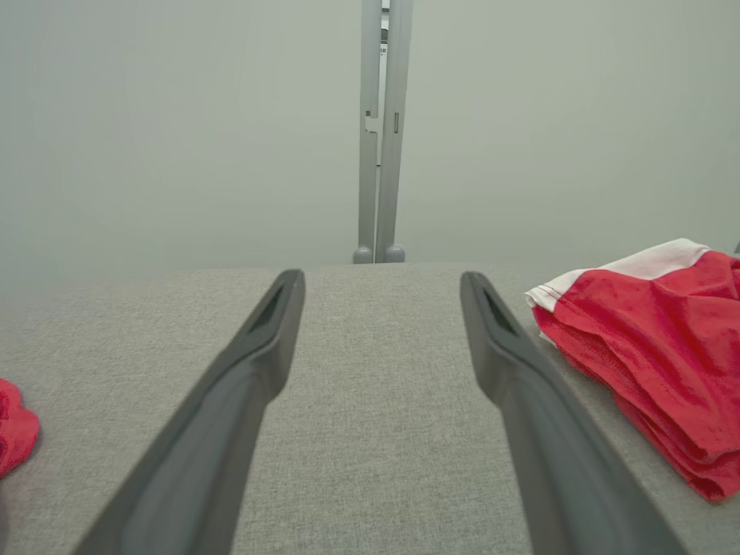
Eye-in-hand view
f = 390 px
Query: What depth does the camera see the point at (80,195) at? Report lengths in m. Just the number.
Result: 0.657
Query: whats closer to the camera the point at (60,307) or the point at (462,521)
Result: point at (462,521)
Query: how about the point at (738,365), is it farther than 0.5 m from the camera
Return a boolean.
Result: false
Query: Need depth of the point at (610,376) from the camera. Report lengths in m. Just the number.
Result: 0.263
Query: At what distance from the camera does the point at (85,41) appear? Report lengths in m. Just the number.
Result: 0.552
Query: what is distance of the point at (86,391) to the camera
Report lengths in m. Just the number.
Result: 0.272
